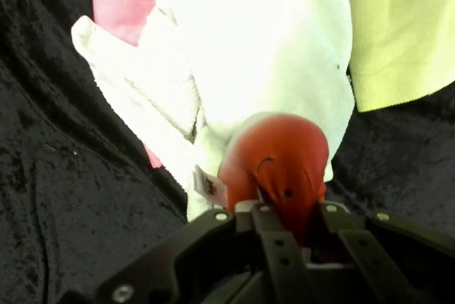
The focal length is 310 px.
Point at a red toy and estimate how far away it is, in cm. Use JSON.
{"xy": [286, 144], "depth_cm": 14.2}
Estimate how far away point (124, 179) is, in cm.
35.0
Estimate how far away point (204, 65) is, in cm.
20.8
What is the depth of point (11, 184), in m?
0.350
